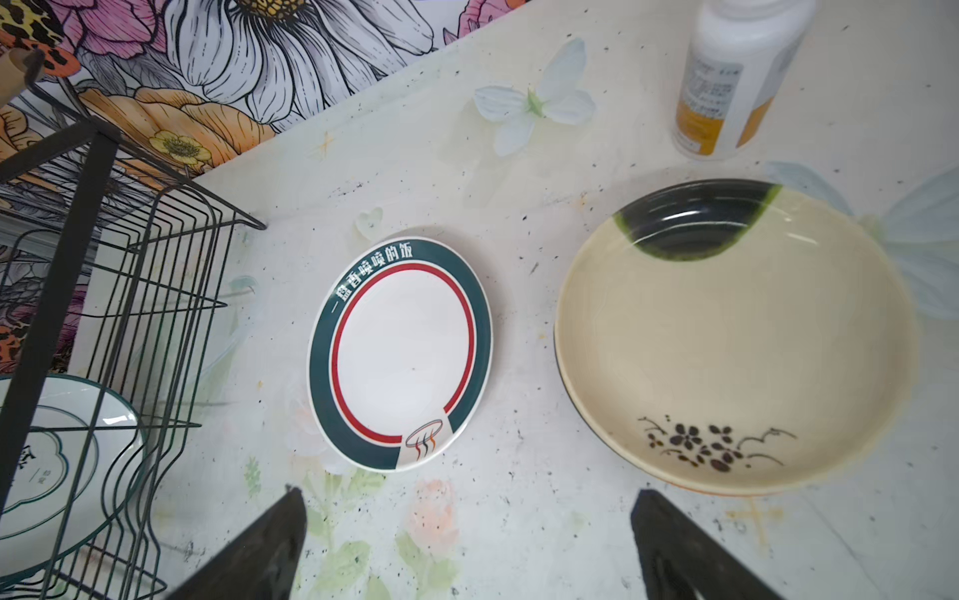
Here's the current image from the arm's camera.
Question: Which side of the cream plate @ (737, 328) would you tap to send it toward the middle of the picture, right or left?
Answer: right

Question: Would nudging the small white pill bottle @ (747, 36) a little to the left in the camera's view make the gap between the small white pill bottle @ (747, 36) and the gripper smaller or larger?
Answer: smaller

